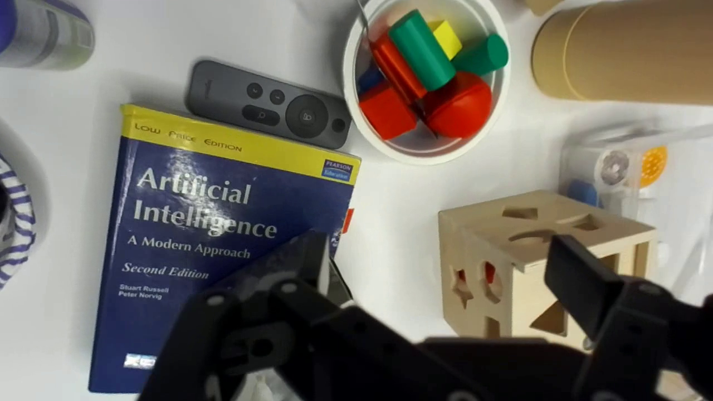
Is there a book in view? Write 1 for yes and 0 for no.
1
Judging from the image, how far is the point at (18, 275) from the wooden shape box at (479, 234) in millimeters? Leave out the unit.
402
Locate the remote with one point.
(267, 103)
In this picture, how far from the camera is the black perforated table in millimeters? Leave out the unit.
not in view
